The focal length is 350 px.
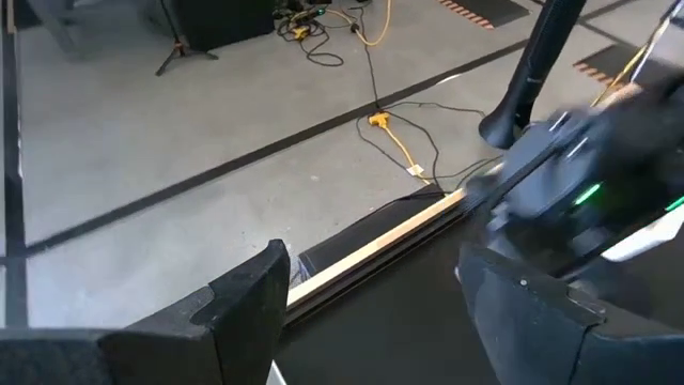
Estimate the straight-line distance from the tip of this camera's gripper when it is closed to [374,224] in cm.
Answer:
82.7

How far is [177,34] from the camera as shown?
221.6cm

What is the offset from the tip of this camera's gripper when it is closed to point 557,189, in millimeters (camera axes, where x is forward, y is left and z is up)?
(113, -128, 23)

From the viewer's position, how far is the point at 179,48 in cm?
224.3

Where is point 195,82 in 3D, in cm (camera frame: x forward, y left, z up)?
(211.4, 92.1, 69.4)

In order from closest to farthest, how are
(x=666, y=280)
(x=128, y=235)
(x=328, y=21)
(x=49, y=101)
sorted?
(x=666, y=280), (x=128, y=235), (x=49, y=101), (x=328, y=21)

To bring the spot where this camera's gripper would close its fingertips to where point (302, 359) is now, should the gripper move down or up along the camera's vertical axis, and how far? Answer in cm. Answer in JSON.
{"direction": "down", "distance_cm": 17.6}

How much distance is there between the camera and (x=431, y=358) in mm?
412

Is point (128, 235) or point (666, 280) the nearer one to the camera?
point (666, 280)

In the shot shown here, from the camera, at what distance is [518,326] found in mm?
76

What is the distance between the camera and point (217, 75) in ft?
7.093

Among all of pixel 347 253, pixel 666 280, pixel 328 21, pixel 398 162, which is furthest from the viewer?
pixel 328 21

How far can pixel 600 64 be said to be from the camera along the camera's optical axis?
2.191m

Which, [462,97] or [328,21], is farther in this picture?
[328,21]

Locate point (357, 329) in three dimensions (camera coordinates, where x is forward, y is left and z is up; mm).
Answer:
(432, -16, -167)

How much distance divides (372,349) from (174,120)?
188.1 centimetres

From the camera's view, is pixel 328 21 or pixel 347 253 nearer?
pixel 347 253

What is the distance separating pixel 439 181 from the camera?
1653 mm

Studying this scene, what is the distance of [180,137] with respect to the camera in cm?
182.6

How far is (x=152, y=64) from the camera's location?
222.9 centimetres

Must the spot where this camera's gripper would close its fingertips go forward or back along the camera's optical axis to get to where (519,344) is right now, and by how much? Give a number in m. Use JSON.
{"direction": "back", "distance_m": 0.034}

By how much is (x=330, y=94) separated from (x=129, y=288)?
1.410 m

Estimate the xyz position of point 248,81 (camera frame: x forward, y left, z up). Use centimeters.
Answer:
(212.5, 59.4, 70.2)

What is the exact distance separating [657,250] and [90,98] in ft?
8.378

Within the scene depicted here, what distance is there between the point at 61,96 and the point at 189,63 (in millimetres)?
752

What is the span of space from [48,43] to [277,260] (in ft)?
10.673

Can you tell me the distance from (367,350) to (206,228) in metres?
1.236
